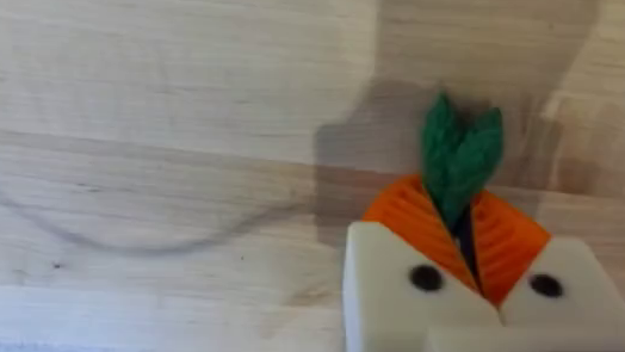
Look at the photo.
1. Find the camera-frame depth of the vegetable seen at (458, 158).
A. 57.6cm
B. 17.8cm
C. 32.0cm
B. 17.8cm
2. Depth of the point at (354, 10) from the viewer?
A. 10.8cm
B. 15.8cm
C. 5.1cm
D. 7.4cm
B. 15.8cm
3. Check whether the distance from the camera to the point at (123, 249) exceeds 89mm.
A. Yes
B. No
A. Yes
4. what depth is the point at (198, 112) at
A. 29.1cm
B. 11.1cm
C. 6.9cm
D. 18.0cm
D. 18.0cm
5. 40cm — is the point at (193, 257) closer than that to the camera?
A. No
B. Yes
B. Yes
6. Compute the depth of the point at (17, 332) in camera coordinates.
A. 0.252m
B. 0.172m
A. 0.252m
